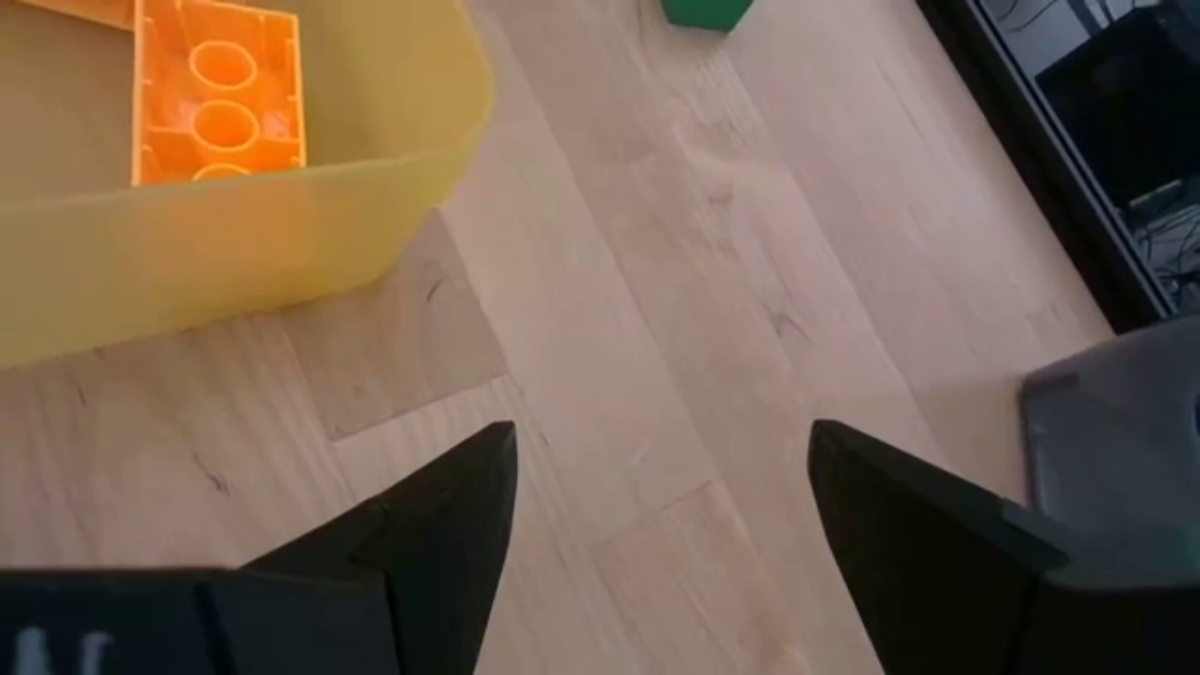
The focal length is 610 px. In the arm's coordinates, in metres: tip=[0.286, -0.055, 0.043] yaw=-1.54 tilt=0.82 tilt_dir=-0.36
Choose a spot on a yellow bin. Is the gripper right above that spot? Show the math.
Yellow bin: at (132, 261)
Where the gripper would land: (565, 484)
Offset right in the image ≈ -0.087 m
Offset up in the image ≈ 0.022 m
Image right, in the arm's axes = (cos(yaw), sin(yaw)) = (cos(-1.54), sin(-1.54)) = (0.031, -1.000)
Image up, in the arm's axes = (-sin(yaw), cos(yaw)) = (1.000, 0.031)
Move = offset right × image right + offset up × image up = -0.087 × (0.031, -1.000) + 0.022 × (1.000, 0.031) = (0.019, 0.088) m
New position = tip + move = (0.286, -0.055) + (0.019, 0.088) = (0.305, 0.033) m
Length of the move = √(0.019² + 0.088²) = 0.090 m
Lined up (within 0.02 m)? 0.090 ≥ 0.02, so no
